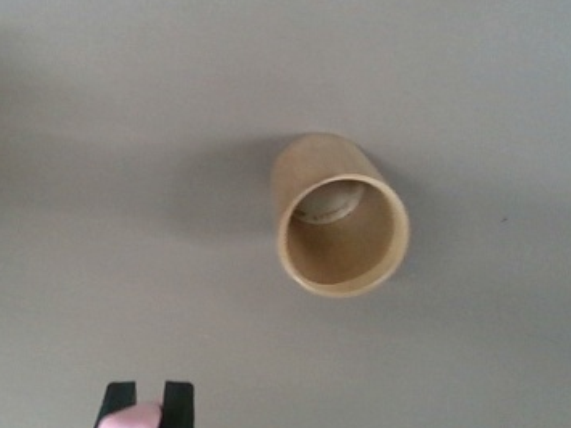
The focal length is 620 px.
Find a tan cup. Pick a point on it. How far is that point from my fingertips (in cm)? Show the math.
Where the fingertips would meet: at (152, 422), depth ~ 16.4 cm
Tan cup: at (341, 221), depth ~ 47.9 cm
Forward = object depth - fingertip depth = 47.9 - 16.4 = 31.5 cm
Right of the fingertips ~ 12.4 cm
Down from the fingertips ~ -4.0 cm
Straight-line distance = sqrt(forward**2 + right**2 + down**2) = sqrt(31.5**2 + 12.4**2 + (-4.0)**2) = 34.1 cm
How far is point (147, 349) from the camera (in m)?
0.568
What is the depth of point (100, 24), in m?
0.480
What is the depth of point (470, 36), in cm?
45.9
